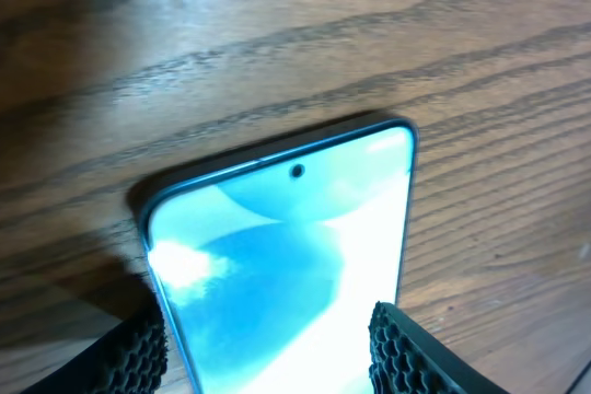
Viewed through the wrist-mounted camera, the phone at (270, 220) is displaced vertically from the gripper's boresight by 29 mm up.
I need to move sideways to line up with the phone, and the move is 5 mm to the right.
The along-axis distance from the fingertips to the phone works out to 6 mm.
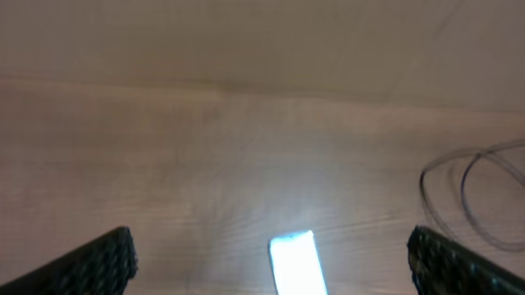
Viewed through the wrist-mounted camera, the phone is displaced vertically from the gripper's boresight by 274 mm down.
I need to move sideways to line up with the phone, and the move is 50 mm to the right.
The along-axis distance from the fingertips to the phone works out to 237 mm.
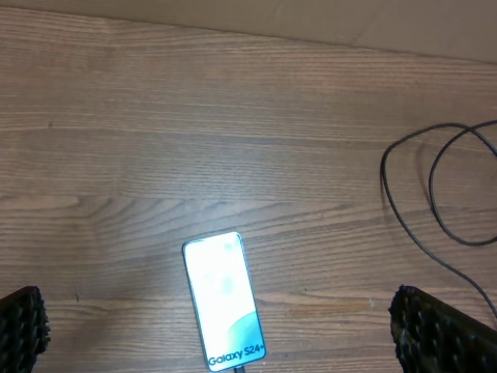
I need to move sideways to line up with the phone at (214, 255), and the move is 9 mm to the right.
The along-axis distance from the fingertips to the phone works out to 274 mm.
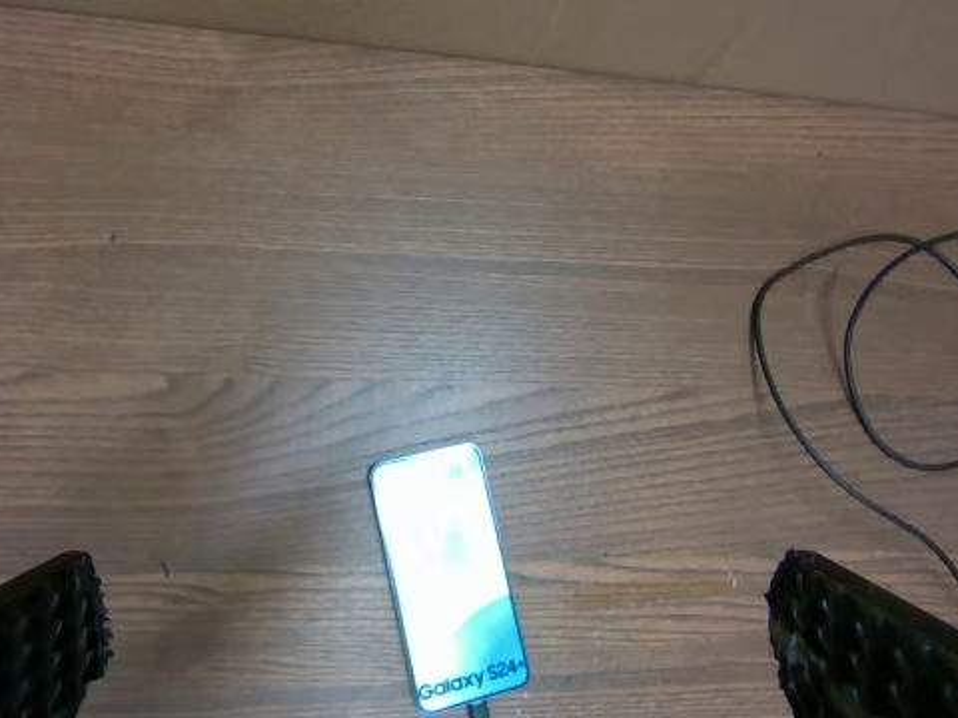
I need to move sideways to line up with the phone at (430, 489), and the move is 9 mm to the right.
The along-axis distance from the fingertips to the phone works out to 274 mm.
